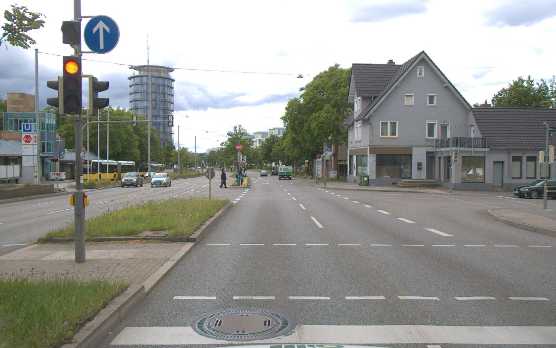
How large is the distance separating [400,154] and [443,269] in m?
37.6

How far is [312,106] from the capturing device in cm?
6052

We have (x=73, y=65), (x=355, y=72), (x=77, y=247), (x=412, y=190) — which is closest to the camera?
(x=73, y=65)

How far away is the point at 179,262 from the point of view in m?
7.65

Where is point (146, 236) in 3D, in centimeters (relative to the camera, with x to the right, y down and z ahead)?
(-284, 130, 974)

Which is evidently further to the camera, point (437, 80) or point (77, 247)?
point (437, 80)

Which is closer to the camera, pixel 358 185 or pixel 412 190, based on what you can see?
pixel 412 190

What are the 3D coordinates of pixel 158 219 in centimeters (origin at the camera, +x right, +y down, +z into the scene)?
(-304, 114, 1147)

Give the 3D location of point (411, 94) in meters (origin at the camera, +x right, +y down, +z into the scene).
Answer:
(12.07, -6.87, 43.81)

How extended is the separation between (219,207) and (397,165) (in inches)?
1391

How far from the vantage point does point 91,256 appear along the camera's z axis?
8049 mm

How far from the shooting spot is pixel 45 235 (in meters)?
11.0

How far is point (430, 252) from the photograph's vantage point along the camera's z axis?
29.9 feet

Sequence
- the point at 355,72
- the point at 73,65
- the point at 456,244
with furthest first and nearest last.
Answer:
1. the point at 355,72
2. the point at 456,244
3. the point at 73,65

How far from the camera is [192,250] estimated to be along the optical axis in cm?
903

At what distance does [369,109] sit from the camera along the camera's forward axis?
43621 mm

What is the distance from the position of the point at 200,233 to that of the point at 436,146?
37.6 meters

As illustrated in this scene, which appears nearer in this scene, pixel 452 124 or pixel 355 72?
pixel 452 124

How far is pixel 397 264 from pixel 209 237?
4705 mm

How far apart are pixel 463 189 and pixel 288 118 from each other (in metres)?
28.6

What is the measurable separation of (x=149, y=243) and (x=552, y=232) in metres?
10.3

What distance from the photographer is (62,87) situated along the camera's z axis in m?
7.45

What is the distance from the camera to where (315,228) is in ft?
41.7
